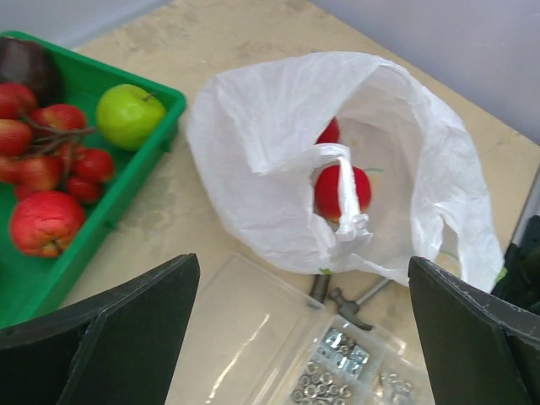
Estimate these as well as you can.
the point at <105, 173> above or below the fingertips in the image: Above
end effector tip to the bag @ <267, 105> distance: 19.7 cm
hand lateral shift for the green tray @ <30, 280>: Left by 29.6 cm
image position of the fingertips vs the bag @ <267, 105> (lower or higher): Lower
